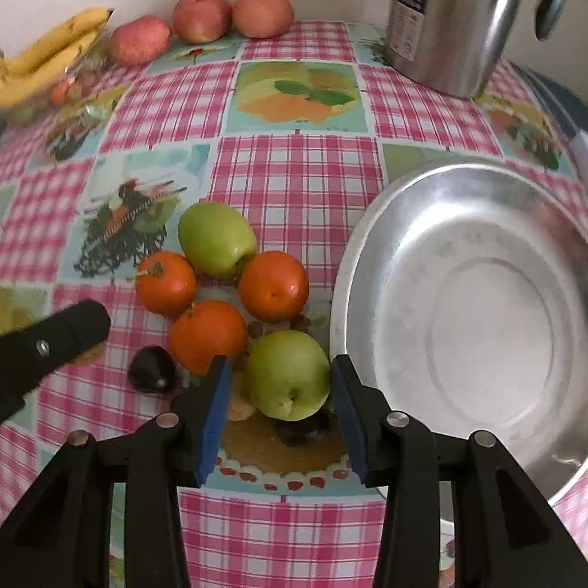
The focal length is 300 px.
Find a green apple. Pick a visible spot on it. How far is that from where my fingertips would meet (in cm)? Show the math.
Where the fingertips would meet: pixel (281, 370), depth ≈ 12.9 cm
Green apple: pixel (288, 374), depth ≈ 11.2 cm
Forward = object depth - fingertip depth = 11.2 - 12.9 = -1.7 cm
Right of the fingertips ≈ 0.2 cm
Down from the fingertips ≈ -0.3 cm
Total distance = √(forward² + right² + down²) = √((-1.7)² + 0.2² + (-0.3)²) = 1.7 cm
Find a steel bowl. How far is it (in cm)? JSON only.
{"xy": [482, 303], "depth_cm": 16.5}
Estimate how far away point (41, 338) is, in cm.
7.6
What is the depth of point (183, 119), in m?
0.23
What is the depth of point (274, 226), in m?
0.19
